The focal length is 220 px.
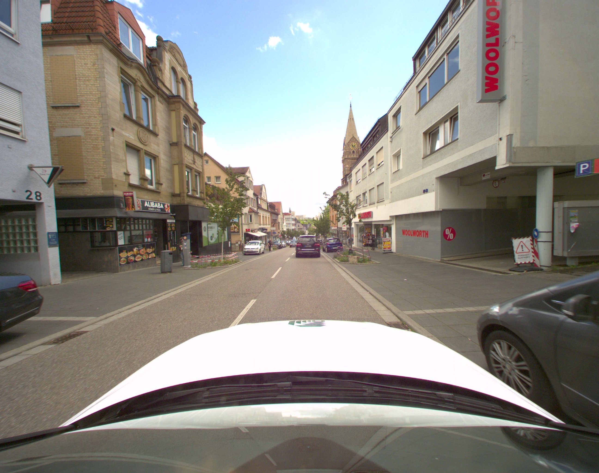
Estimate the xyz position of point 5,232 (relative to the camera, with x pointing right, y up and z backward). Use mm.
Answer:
(-10698, 80, -8047)

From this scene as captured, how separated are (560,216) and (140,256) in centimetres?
1786

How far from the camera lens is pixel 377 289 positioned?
6.31 meters

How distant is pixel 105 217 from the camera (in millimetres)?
10020

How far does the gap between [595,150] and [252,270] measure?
1322 centimetres

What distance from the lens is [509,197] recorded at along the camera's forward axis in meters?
12.5

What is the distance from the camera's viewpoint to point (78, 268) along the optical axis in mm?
10483

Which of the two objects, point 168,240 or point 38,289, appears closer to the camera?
point 38,289

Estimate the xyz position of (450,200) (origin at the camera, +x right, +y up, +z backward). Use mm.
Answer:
(7205, 1703, -11018)

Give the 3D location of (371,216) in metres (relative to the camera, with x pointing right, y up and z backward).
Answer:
(6.37, 1.72, -21.04)

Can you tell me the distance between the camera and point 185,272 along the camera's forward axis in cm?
1067

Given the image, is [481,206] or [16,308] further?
[481,206]

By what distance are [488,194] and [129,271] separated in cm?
1817

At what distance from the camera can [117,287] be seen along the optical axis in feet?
25.1

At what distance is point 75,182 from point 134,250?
3.86m

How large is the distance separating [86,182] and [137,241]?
3.76 metres

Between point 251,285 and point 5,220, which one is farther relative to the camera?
point 5,220

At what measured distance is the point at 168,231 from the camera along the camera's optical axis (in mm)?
14397

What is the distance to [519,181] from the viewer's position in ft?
37.1

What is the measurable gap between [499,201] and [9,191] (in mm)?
20677

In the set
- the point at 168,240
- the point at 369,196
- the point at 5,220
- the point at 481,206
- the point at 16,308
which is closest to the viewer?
the point at 16,308

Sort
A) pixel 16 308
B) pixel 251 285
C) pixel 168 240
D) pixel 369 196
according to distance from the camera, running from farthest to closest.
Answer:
pixel 369 196
pixel 168 240
pixel 251 285
pixel 16 308

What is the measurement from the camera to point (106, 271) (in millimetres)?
10493
